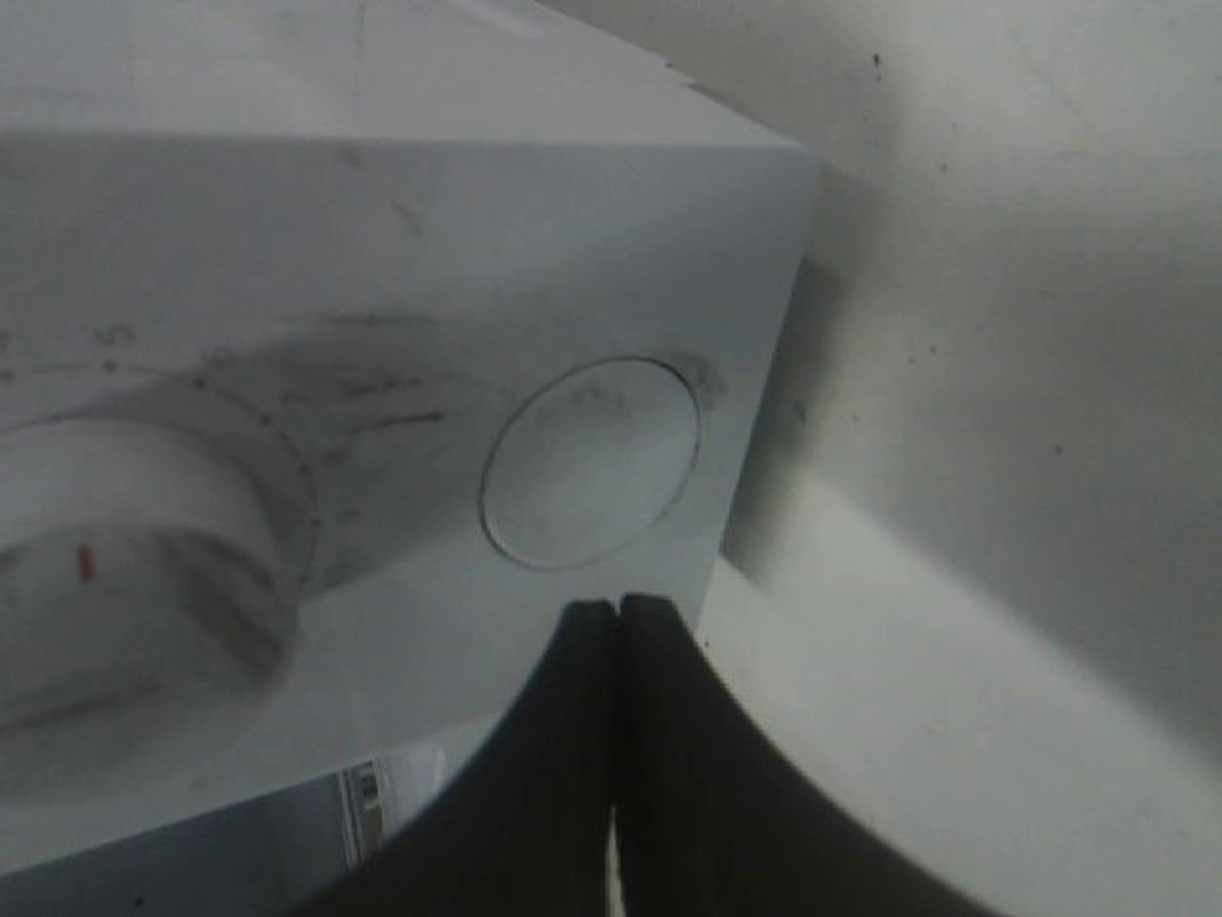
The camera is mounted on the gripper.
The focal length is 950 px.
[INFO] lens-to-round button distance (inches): 5.6
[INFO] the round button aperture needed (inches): 1.5
